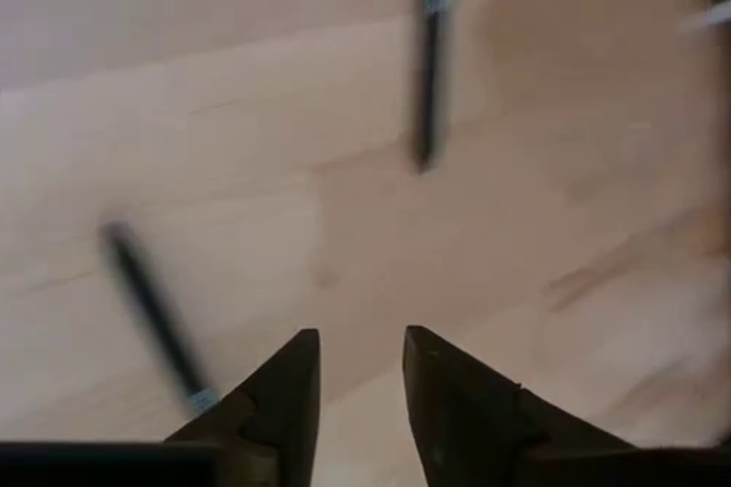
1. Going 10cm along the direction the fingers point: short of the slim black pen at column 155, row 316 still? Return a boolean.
False
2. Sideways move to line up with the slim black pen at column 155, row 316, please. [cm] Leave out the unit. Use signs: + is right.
-6.3
